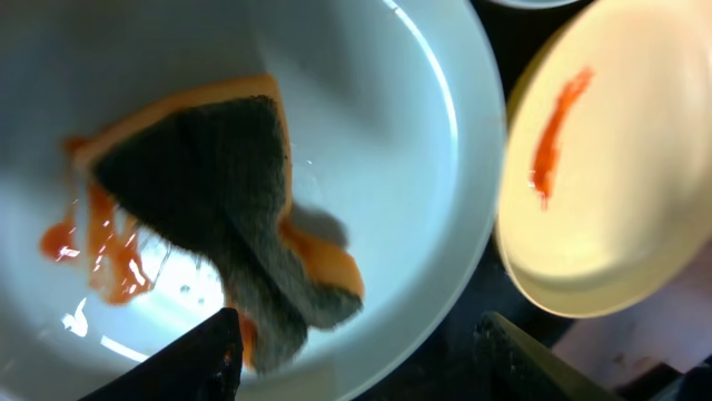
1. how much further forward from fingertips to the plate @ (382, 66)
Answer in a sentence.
It's 7.1 centimeters.
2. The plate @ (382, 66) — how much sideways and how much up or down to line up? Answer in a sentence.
Move 0.9 centimeters to the right and 5.8 centimeters up.
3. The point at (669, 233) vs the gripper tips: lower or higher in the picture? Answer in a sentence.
In the picture, the point at (669, 233) appears higher than the gripper tips.
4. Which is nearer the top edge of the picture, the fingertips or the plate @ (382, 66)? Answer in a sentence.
The plate @ (382, 66) is nearer the top of the picture than the fingertips.
